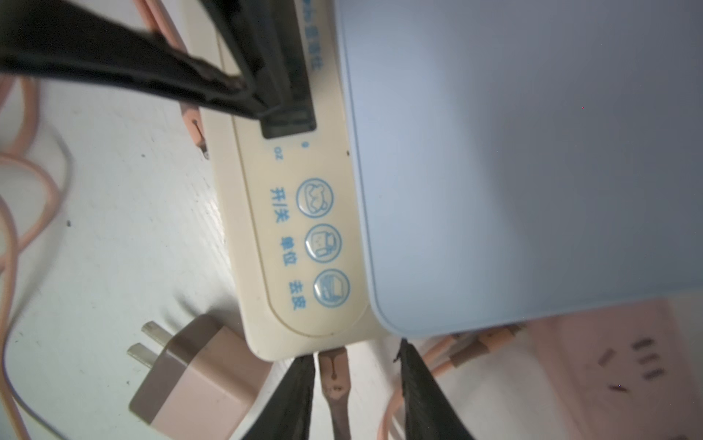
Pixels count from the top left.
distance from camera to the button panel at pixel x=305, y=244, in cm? Roughly 8.1 cm.
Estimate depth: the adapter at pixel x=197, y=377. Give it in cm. Depth: 10.4 cm.
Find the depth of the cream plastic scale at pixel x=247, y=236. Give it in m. 0.081 m, roughly.
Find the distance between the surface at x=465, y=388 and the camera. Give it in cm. It's roughly 12.7 cm from the lens.
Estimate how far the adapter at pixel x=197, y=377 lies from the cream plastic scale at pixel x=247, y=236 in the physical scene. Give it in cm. It comes to 6.9 cm.
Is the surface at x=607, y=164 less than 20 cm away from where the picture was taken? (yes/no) Yes.
